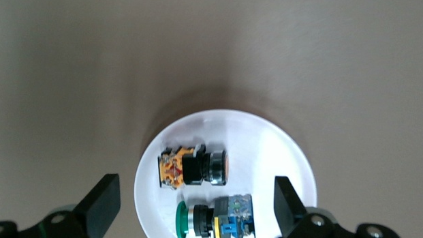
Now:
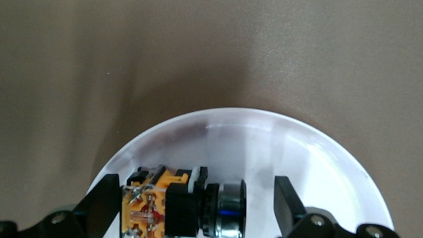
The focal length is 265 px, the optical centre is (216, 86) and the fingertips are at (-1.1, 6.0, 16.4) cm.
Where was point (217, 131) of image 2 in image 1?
[210, 123]
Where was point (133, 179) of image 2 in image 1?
[164, 153]
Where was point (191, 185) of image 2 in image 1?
[195, 153]
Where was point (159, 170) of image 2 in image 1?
[178, 148]
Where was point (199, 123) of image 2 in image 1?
[199, 119]
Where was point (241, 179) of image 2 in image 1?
[223, 149]
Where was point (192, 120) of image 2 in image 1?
[195, 117]
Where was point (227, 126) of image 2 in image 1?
[215, 119]
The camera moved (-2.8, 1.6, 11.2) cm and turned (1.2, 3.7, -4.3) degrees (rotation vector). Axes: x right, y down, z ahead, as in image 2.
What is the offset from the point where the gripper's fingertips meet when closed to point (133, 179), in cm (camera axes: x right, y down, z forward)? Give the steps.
In image 1: (164, 153)
Lens distortion: small
Corrected for the turn = (164, 153) rotated by (-1.2, -3.7, 4.3) degrees = (140, 155)
Shift in y = 155 - 179 = -24 px
Pixels from centre = 155 - 86 = 69 px
Depth = (focal length * move down - pixels from centre * move ahead) / shift = (265 * 1.6 - 69 * 11.2) / (-24) = (424 - 772.8) / (-24) = -348.8 / (-24) = 14.5 cm
Right of the camera = (x - centre x) * depth / focal length = (133 - 216) * 14.5 / 265 = -4.5 cm
Down from the camera = (y - centre y) * depth / focal length = (179 - 86) * 14.5 / 265 = 5.1 cm
Offset = (right, down, depth) - fingertips = (-4.5, 5.1, 14.5) - (-1.1, 6.0, 16.4) = (-3.4, -0.9, -1.9) cm
Between the fingers? maybe
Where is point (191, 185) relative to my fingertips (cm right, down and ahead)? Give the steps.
In image 1: (195, 153)
Lens distortion: small
Corrected for the turn = (195, 153) rotated by (-1.2, -3.7, 4.3) degrees = (172, 157)
Shift in y = 157 - 185 = -28 px
Pixels from centre = 157 - 86 = 71 px
Depth = (focal length * move down - pixels from centre * move ahead) / shift = (265 * 1.6 - 71 * 11.2) / (-28) = (424 - 795.2) / (-28) = -371.2 / (-28) = 13.3 cm
Right of the camera = (x - centre x) * depth / focal length = (191 - 216) * 13.3 / 265 = -1.3 cm
Down from the camera = (y - centre y) * depth / focal length = (185 - 86) * 13.3 / 265 = 5.0 cm
Offset = (right, down, depth) - fingertips = (-1.3, 5.0, 13.3) - (-1.1, 6.0, 16.4) = (-0.2, -1.0, -3.1) cm
Between the fingers? maybe
